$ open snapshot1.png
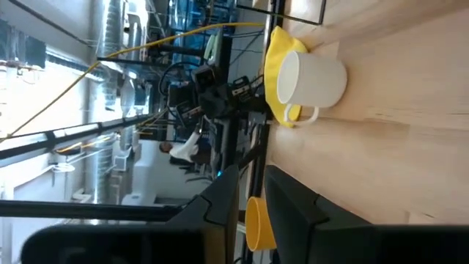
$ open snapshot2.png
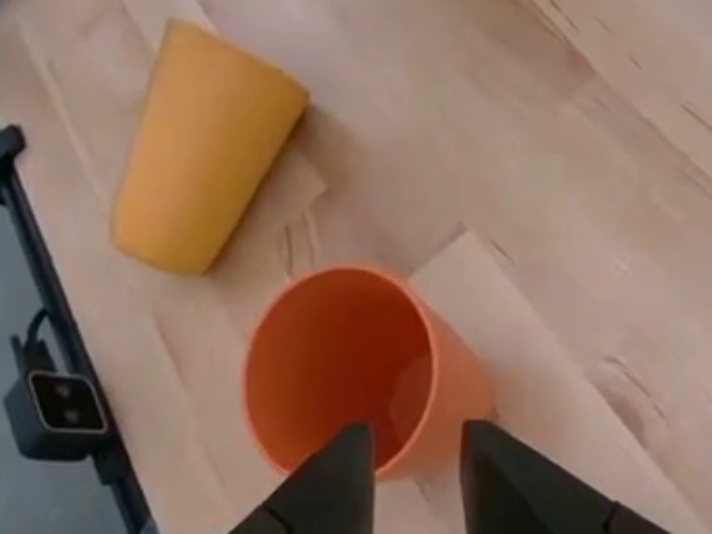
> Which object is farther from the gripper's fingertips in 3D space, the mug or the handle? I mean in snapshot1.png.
the handle
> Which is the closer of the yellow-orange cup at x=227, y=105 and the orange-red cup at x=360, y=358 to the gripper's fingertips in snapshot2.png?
the orange-red cup
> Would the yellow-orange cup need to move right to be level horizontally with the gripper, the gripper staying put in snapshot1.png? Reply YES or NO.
NO
